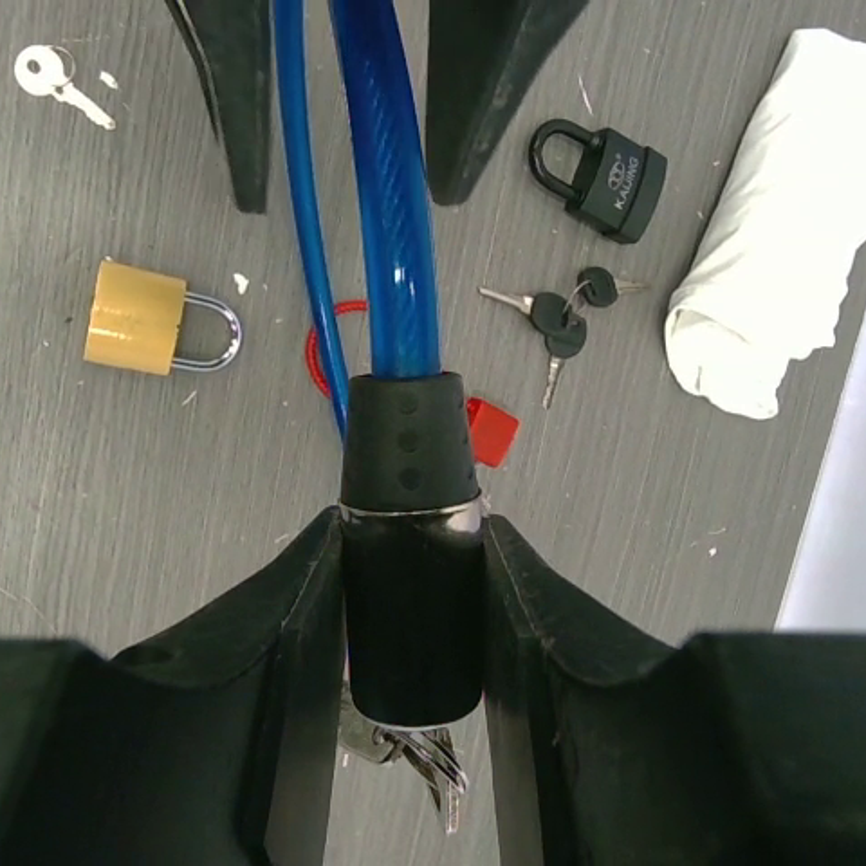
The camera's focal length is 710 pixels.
The Euclidean distance from the black padlock located at column 612, row 190 to the metal key located at column 40, row 71 measures 30.4 centimeters.
The depth of the small red lock located at column 493, row 428 is 42.9 centimeters.
The width across the black padlock works out to 5.3 centimeters.
Out of the black padlock and the metal key located at column 40, row 71, the one further from the camera is the black padlock.
